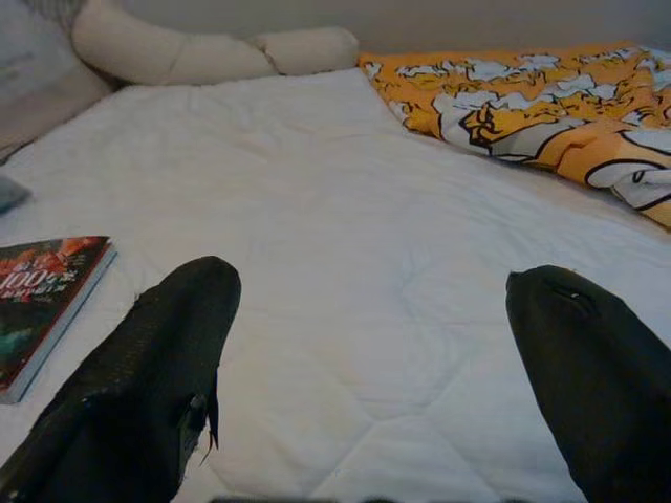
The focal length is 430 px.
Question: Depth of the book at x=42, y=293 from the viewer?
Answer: 16.8 inches

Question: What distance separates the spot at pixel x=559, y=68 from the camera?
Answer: 43.8 inches

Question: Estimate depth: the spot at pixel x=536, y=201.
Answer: 22.2 inches

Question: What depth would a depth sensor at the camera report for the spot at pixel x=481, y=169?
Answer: 25.7 inches

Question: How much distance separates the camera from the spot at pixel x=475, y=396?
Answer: 13.4 inches

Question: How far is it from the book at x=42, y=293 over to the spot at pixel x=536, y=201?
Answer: 22.9 inches

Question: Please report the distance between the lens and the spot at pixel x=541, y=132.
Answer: 23.6 inches

